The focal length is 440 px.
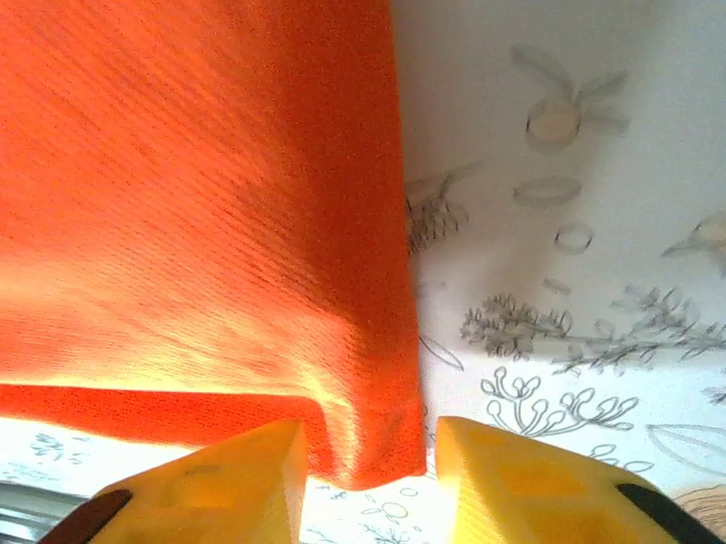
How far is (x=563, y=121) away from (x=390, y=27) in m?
0.03

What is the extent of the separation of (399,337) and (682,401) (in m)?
0.07

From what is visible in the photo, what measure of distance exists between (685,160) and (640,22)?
24 millimetres

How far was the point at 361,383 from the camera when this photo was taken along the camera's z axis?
0.10 meters

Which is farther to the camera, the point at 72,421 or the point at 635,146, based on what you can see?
the point at 72,421

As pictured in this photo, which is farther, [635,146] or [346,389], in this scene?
[346,389]

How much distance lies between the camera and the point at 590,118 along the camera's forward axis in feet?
0.24

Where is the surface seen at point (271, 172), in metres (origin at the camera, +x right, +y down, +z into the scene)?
(-0.016, -0.017, 0.077)

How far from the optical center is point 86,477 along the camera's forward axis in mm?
213

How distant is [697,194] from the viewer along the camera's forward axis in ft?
0.25

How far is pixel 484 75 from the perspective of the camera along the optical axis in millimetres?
74

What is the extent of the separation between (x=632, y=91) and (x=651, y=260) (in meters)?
0.03

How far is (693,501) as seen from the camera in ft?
0.37

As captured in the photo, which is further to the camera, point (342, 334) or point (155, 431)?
point (155, 431)

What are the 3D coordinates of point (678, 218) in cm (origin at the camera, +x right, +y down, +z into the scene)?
(5.6, -1.0, 7.8)

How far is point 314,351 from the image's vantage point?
98 mm

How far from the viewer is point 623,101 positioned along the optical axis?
2.79 inches

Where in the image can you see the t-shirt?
[193, 204]
